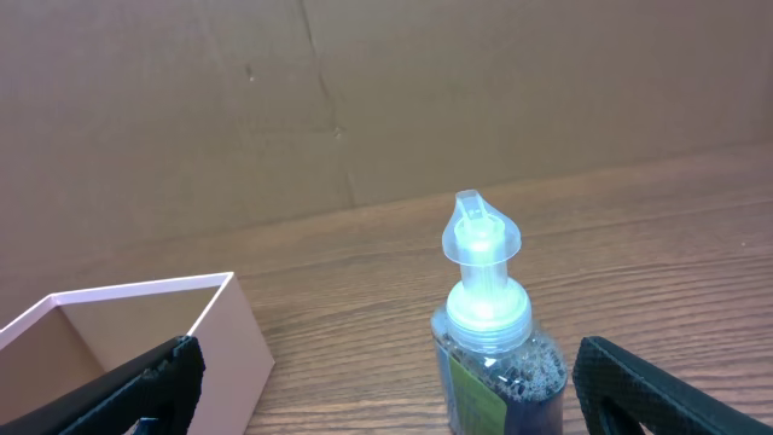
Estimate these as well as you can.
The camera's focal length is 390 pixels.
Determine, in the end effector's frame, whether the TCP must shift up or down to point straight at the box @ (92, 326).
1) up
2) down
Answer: 2) down
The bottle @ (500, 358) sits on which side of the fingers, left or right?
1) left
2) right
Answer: 2) right
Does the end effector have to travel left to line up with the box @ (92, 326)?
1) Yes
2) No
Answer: 1) Yes
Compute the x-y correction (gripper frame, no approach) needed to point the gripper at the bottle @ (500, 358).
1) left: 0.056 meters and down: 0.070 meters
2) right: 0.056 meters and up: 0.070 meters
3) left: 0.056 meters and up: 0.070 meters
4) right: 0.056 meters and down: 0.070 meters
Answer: 4) right: 0.056 meters and down: 0.070 meters
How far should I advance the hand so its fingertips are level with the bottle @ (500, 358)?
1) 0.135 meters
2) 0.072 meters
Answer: 2) 0.072 meters
